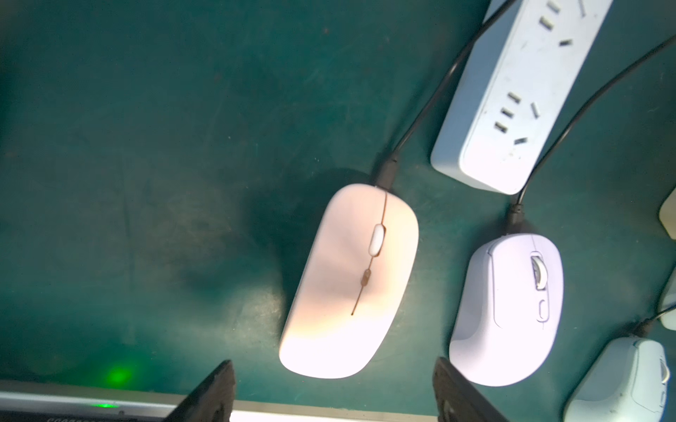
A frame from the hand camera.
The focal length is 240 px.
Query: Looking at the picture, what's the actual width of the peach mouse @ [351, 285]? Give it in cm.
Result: approx. 5.5 cm
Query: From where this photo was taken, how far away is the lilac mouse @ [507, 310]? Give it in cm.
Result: approx. 14.0 cm
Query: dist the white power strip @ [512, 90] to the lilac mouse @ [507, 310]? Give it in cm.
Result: approx. 11.1 cm
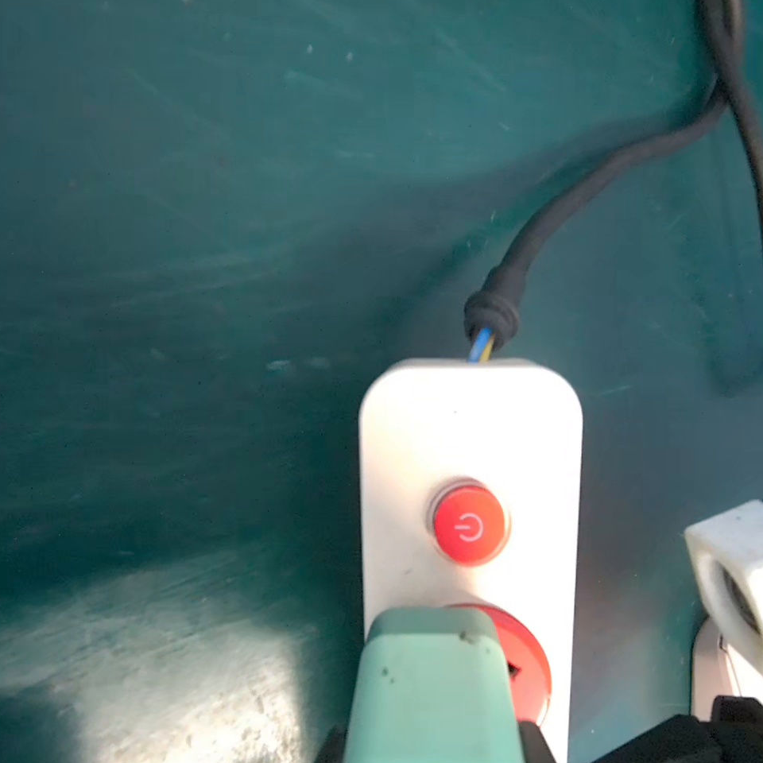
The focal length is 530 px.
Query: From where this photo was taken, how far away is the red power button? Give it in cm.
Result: approx. 10.5 cm
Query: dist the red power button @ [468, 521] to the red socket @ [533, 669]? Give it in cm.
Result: approx. 3.1 cm
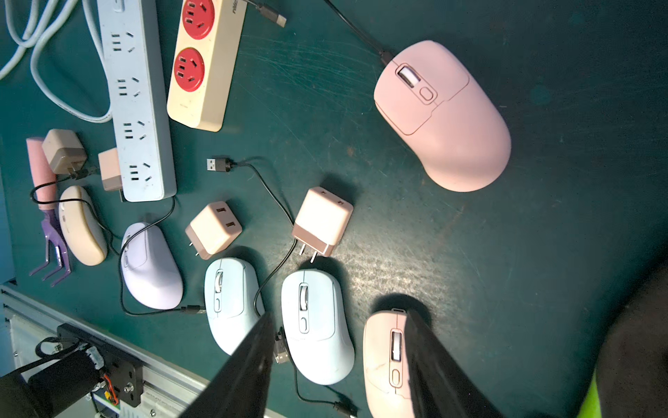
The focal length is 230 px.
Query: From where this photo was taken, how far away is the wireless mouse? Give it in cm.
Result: approx. 15.7 cm
